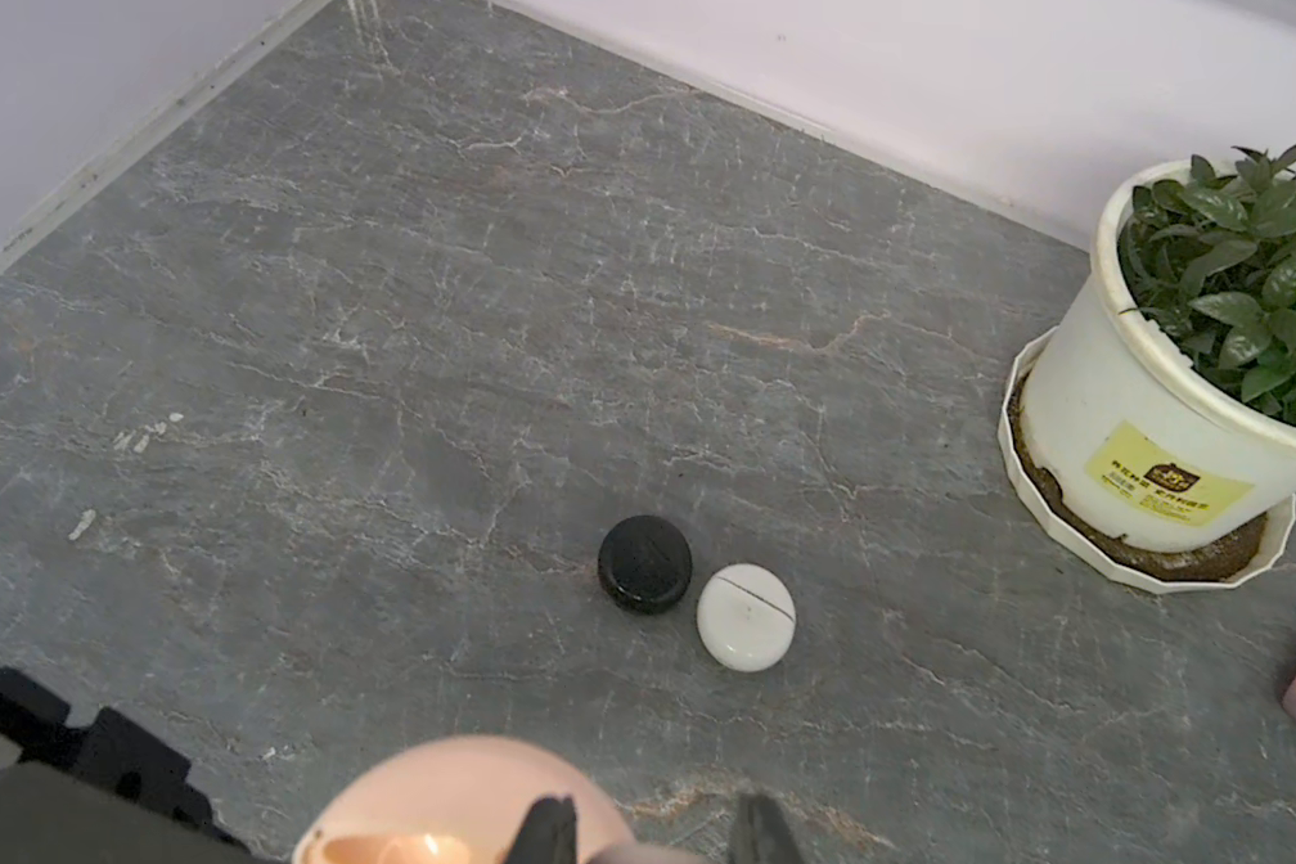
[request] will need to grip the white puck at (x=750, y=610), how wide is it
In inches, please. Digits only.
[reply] 1.9
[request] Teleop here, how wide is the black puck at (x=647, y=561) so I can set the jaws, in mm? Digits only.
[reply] 49
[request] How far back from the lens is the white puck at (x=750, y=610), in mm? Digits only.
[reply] 442
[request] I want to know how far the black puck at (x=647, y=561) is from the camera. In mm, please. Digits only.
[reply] 455
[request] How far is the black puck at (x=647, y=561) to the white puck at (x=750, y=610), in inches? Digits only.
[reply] 2.3
